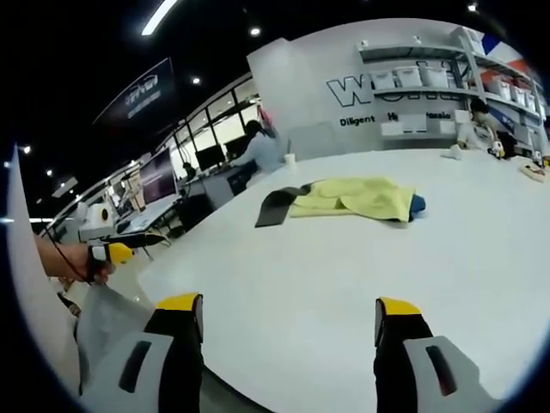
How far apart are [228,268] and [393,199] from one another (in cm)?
39.8

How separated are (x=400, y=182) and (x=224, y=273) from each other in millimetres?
572

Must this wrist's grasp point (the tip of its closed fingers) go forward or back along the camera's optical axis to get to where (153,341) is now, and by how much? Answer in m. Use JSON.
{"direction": "back", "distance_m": 0.079}

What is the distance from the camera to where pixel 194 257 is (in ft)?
1.53

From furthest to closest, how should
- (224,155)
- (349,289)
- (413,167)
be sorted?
1. (224,155)
2. (413,167)
3. (349,289)

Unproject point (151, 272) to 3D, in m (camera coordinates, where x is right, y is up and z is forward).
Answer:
(-0.443, -0.183, 0.459)

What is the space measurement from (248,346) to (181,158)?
6099mm

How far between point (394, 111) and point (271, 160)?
1.86 m

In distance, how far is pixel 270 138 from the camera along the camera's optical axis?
215.7 cm

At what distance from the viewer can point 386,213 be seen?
0.36 meters

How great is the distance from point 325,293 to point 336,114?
2.69 m

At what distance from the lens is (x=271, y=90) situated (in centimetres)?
231.3

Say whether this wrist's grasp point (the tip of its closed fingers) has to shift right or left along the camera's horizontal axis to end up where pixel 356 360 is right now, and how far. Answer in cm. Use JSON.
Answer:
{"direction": "right", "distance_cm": 6.8}

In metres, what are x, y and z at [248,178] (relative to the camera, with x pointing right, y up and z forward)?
(-0.526, 0.533, 2.483)

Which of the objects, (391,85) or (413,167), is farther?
(391,85)

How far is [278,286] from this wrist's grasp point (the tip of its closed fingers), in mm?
184

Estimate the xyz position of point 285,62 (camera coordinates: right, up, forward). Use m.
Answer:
(-0.009, 2.312, 2.007)

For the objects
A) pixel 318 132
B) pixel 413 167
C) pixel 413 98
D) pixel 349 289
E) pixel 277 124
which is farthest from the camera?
pixel 277 124

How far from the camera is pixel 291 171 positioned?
3.367 feet

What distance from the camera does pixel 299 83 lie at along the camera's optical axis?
216.4cm

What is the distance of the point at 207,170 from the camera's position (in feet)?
8.60

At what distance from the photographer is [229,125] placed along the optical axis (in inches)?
145.90

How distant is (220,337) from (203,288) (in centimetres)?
14.2

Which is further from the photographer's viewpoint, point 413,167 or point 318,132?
point 318,132

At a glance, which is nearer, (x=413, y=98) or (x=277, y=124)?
(x=413, y=98)

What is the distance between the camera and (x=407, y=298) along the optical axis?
0.19 metres

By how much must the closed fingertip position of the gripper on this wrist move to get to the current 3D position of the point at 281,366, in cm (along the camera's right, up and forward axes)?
(-1.7, -12.8, 4.0)
